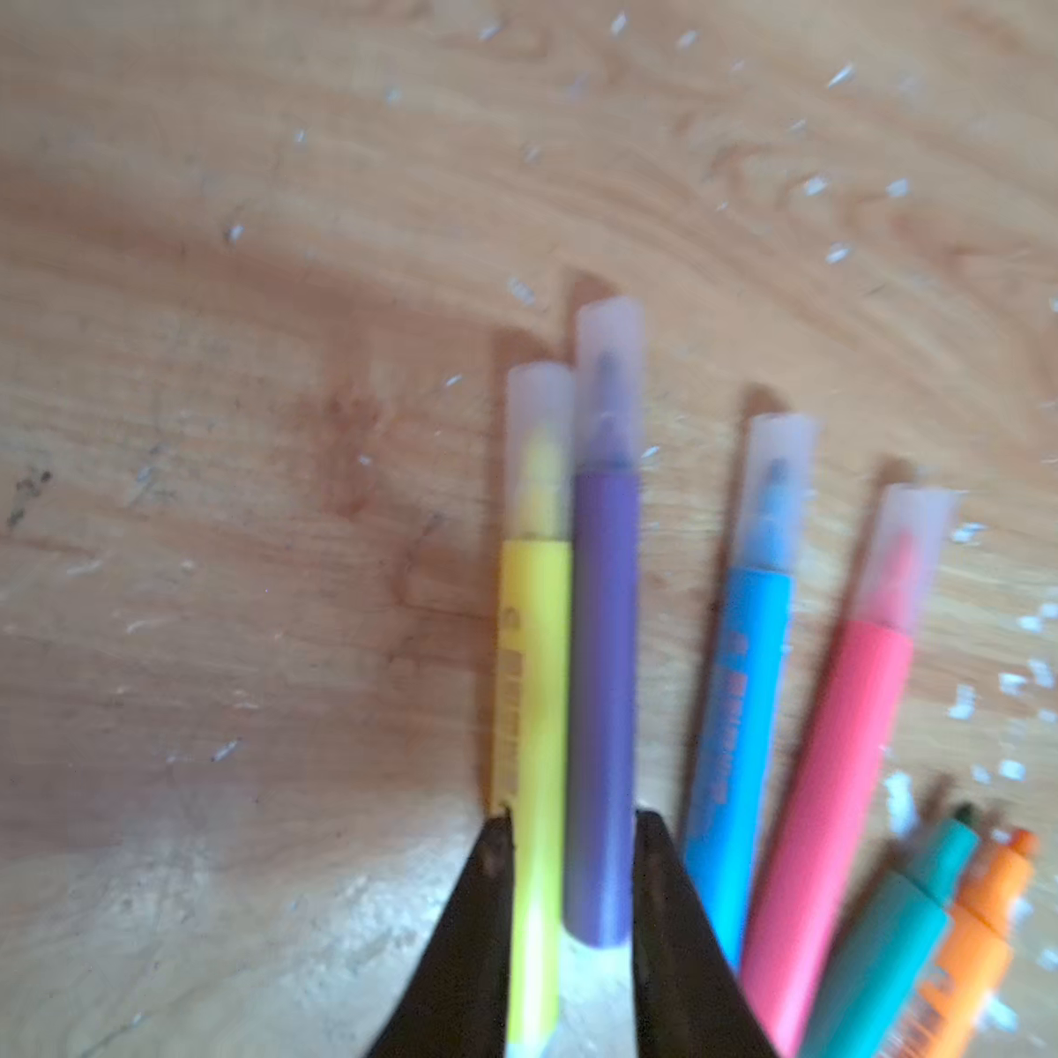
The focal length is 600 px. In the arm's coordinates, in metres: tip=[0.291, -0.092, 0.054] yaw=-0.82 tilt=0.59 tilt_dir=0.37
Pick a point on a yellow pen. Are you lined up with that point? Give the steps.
Yellow pen: at (534, 733)
Spot straight below the gripper: (521, 786)
Offset right in the picture: about 0.002 m
Offset up in the picture: about 0.010 m
Picture right, in the arm's axes = (cos(yaw), sin(yaw)) = (cos(-0.82), sin(-0.82)) = (0.682, -0.731)
Picture up, in the arm's axes = (-sin(yaw), cos(yaw)) = (0.731, 0.682)
Move = offset right * picture right + offset up * picture up = 0.002 * (0.682, -0.731) + 0.010 * (0.731, 0.682) = (0.009, 0.005) m
Goal = tip + move = (0.291, -0.092) + (0.009, 0.005) = (0.300, -0.087) m
Distance to move = sqrt(0.009^2 + 0.005^2) = 0.010 m
Lined up (within 0.02 m)? 0.010 < 0.02, so yes
